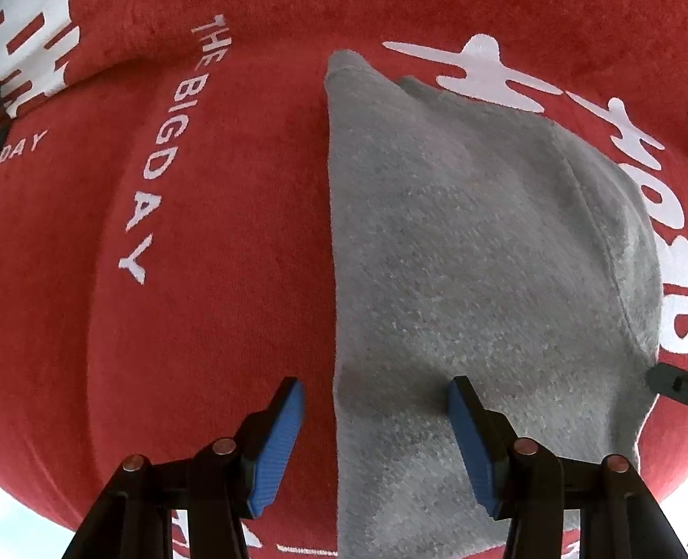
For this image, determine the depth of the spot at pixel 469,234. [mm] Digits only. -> 133
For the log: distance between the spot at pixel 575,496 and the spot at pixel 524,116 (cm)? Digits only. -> 22.3
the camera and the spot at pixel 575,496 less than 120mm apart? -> yes
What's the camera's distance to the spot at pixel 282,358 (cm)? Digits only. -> 17.3
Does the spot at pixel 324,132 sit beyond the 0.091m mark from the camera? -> yes
